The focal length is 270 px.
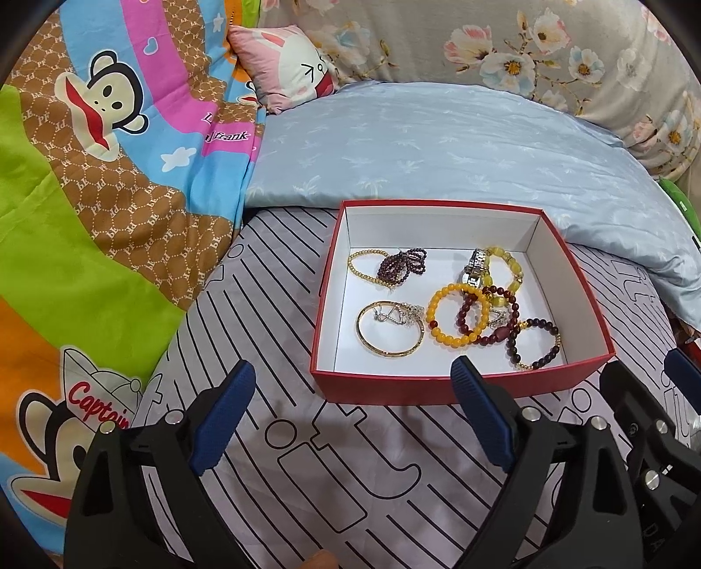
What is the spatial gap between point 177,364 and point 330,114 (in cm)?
62.6

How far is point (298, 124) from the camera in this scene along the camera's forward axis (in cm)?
54.6

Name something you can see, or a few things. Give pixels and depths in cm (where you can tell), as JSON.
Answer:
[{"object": "yellow bracelet", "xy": [512, 265]}, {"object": "red box", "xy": [373, 388], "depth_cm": 15.8}, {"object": "pink pillow", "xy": [289, 66], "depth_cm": 59.3}, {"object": "orange bead bracelet", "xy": [458, 315]}, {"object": "pale blue quilt", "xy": [438, 145], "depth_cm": 41.4}, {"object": "cartoon monkey blanket", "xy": [110, 175]}]

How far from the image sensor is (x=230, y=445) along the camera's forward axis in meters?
0.174

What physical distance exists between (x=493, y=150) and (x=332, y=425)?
50.2 centimetres

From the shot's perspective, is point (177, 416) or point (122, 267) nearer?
point (177, 416)

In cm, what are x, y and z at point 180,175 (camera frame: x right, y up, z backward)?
(-25.3, 16.3, -32.0)

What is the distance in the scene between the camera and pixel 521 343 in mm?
208

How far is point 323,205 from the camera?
1.127 feet

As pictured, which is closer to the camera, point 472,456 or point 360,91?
point 472,456

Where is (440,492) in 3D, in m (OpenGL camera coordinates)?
(0.064, -0.148, -0.142)

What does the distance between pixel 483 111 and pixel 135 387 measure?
0.947 m

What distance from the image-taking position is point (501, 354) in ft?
0.674

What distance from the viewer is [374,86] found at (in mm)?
742

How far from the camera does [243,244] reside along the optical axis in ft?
1.093

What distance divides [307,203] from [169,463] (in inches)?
13.31

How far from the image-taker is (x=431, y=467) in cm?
15.6
